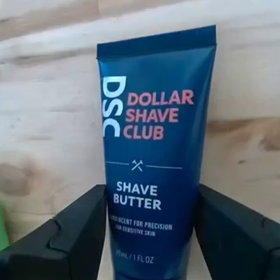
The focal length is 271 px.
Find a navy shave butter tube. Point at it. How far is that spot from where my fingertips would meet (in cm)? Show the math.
Where the fingertips would meet: pixel (154, 193), depth ~ 10.9 cm
Navy shave butter tube: pixel (153, 147), depth ~ 9.1 cm
Forward = object depth - fingertip depth = 9.1 - 10.9 = -1.8 cm
Right of the fingertips ~ -0.2 cm
Down from the fingertips ~ -1.9 cm
Distance = sqrt(forward**2 + right**2 + down**2) = sqrt((-1.8)**2 + (-0.2)**2 + (-1.9)**2) = 2.6 cm
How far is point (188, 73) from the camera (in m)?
0.085
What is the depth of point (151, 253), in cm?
9.7
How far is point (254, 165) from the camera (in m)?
0.106
